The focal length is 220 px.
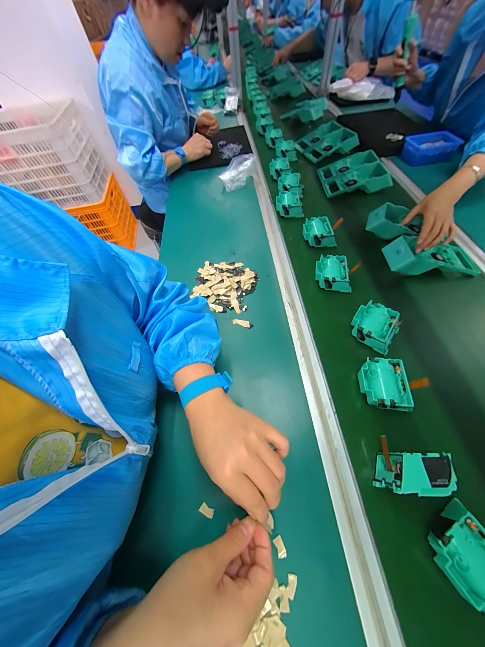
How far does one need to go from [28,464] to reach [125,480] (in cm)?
8.9

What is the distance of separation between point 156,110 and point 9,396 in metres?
0.898

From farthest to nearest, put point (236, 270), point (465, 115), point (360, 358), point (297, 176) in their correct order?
1. point (465, 115)
2. point (297, 176)
3. point (236, 270)
4. point (360, 358)

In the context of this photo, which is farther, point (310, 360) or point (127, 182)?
point (127, 182)

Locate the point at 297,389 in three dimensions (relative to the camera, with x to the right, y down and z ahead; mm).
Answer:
(97, 117, 381)

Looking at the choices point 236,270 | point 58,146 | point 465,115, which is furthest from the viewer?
point 58,146

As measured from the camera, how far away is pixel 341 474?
0.310 m

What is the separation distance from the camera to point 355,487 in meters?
0.306

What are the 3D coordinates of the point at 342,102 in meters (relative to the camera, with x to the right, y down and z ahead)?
(0.506, -1.118, 1.094)

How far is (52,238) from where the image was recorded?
0.697 ft

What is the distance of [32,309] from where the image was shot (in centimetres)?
18.1

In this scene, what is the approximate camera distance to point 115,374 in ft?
0.808

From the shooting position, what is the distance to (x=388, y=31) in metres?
1.124

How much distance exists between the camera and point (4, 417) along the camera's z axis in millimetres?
159

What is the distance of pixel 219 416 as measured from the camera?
25.1 centimetres

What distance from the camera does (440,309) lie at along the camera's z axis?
445mm

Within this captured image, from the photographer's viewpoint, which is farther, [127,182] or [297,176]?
[127,182]

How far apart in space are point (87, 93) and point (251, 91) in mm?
1013

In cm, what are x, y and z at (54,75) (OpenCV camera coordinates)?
(-111.0, -146.7, 127.6)

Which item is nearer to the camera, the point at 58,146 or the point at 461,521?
the point at 461,521

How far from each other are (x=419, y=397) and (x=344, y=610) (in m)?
0.299

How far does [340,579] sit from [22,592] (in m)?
0.309

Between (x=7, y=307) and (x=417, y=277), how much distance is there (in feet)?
2.198
